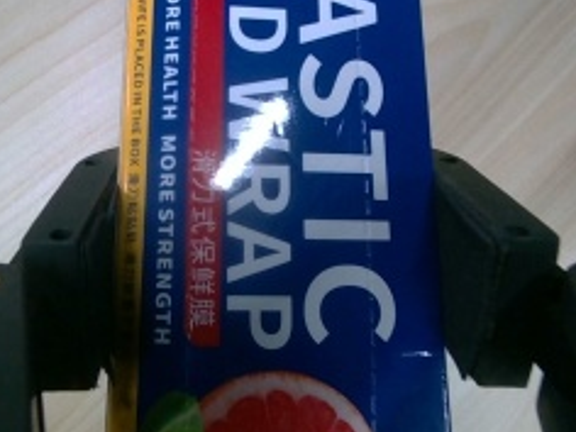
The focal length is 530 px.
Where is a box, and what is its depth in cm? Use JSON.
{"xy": [281, 350], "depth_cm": 8.0}
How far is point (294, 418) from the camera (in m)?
0.08
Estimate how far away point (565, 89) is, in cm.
27.0
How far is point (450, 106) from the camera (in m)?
0.26
